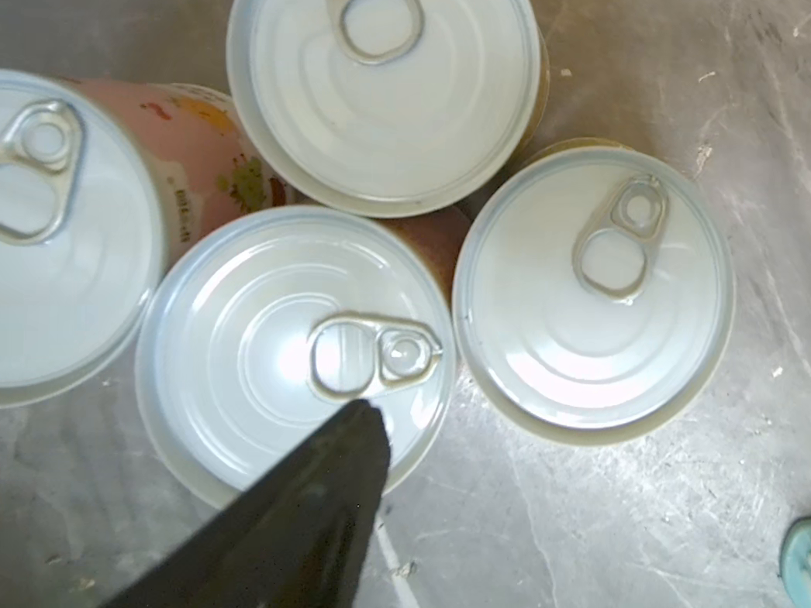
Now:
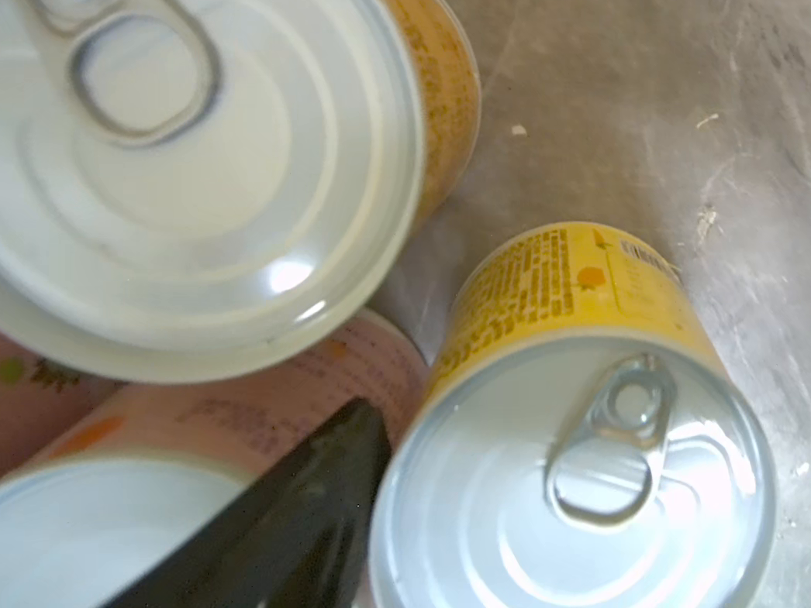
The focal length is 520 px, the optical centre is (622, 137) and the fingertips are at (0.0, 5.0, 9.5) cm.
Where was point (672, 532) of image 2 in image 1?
[657, 314]
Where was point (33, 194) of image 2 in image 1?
[301, 85]
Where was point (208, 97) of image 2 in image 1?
[415, 40]
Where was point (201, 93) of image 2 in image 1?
[412, 37]
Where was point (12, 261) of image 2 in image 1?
[280, 124]
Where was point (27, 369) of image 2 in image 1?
[229, 186]
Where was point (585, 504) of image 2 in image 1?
[600, 281]
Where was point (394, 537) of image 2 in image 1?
[470, 282]
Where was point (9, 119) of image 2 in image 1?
[298, 38]
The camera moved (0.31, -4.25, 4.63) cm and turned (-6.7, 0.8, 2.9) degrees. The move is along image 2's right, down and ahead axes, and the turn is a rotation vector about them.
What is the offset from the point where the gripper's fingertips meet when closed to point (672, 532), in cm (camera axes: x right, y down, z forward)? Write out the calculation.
Match in image 1: (657, 314)
Lens distortion: small
Corrected for the turn = (657, 314) rotated by (6.7, -0.8, -2.9) degrees = (656, 247)
Disparity in y = 247 - 532 = -285 px
Pixels from centre = 247 - 137 = 110 px
Depth = (focal length * move down - pixels from centre * move ahead) / disparity = (520 * (-4.25) - 110 * 4.63) / (-285) = (-2210 - 509.3) / (-285) = -2719.3 / (-285) = 9.5 cm
Right of the camera: about 0.9 cm
Down from the camera: about 6.8 cm
Offset = (right, down, depth) - fingertips = (0.9, 6.8, 9.5) - (0.0, 5.0, 9.5) = (0.9, 1.8, 0.0) cm
Would the fingertips close on that exact spot? maybe
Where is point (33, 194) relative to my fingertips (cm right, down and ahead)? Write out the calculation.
Match in image 1: (301, 85)
Lens distortion: small
Corrected for the turn = (301, 85) rotated by (6.7, -0.8, -2.9) degrees = (281, 39)
Disparity in x = 281 - 33 = 248 px
Pixels from centre = 281 - 622 = -341 px
Depth = (focal length * move right - pixels from centre * move ahead) / disparity = (520 * 0.31 - (-341) * 4.63) / 248 = (161.2 - (-1578.83)) / 248 = 1740.03 / 248 = 7.0 cm
Right of the camera = (x - centre x) * depth / focal length = (33 - 622) * 7.0 / 520 = -7.9 cm
Down from the camera = (y - centre y) * depth / focal length = (194 - 137) * 7.0 / 520 = 0.8 cm
Offset = (right, down, depth) - fingertips = (-7.9, 0.8, 7.0) - (0.0, 5.0, 9.5) = (-7.9, -4.2, -2.5) cm
Would the fingertips close on that exact spot? no
